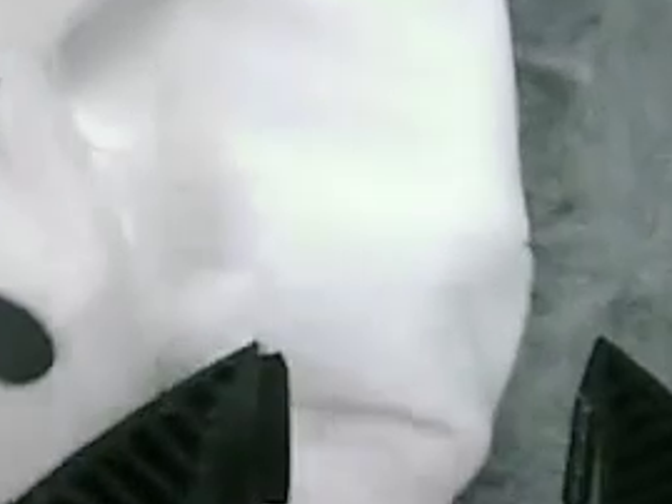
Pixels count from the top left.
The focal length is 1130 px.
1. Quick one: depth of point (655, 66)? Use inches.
Approximately 6.1 inches.
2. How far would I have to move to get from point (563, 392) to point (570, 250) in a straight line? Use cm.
Approximately 2.3 centimetres.
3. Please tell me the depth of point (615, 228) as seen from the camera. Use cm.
Approximately 16.2 centimetres.
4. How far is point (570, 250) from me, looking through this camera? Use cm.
Approximately 16.3 centimetres.
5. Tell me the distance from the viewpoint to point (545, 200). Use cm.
Approximately 16.0 centimetres.
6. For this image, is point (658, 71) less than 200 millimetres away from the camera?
Yes.
